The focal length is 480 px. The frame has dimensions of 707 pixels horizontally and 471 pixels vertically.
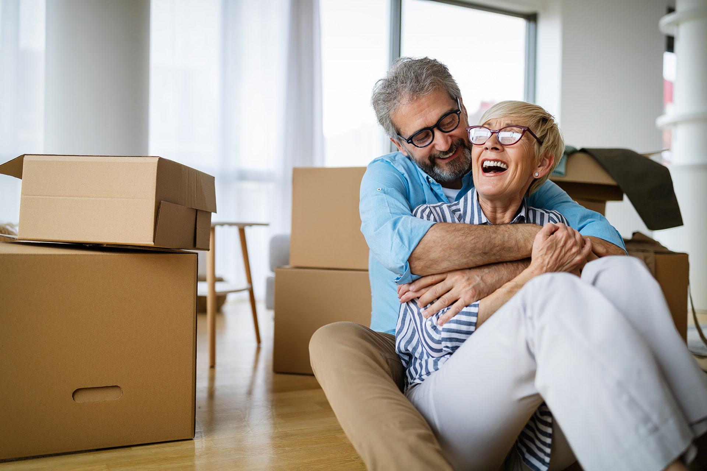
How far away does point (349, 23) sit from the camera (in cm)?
409

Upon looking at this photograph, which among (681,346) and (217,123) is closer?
(681,346)

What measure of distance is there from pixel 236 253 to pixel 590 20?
12.4 ft

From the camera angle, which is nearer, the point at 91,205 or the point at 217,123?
the point at 91,205

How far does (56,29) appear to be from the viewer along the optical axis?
2.07 m

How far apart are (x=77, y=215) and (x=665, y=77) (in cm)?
580

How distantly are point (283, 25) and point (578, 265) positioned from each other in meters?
3.58

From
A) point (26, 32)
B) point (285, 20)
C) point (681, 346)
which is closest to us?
point (681, 346)

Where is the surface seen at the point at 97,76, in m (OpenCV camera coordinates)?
(-1.13, -0.70, 2.13)

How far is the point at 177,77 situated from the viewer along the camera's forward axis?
3641mm

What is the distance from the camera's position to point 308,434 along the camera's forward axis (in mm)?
1198

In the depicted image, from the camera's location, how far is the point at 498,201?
3.34 feet

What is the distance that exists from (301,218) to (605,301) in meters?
1.30

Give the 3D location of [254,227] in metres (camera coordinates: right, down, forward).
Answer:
(-0.79, -0.06, 3.89)

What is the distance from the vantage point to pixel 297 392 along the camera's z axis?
155 cm

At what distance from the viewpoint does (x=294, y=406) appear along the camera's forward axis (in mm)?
1414

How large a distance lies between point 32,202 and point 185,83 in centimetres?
293

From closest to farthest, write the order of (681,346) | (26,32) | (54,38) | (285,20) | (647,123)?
(681,346)
(54,38)
(26,32)
(285,20)
(647,123)

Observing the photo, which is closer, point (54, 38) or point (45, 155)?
point (45, 155)

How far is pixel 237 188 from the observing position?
3.87 m

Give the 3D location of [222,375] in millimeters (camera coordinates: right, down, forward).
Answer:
(-464, 498, 1719)

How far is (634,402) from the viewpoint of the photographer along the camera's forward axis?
0.57 m

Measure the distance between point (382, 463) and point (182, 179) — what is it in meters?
0.75
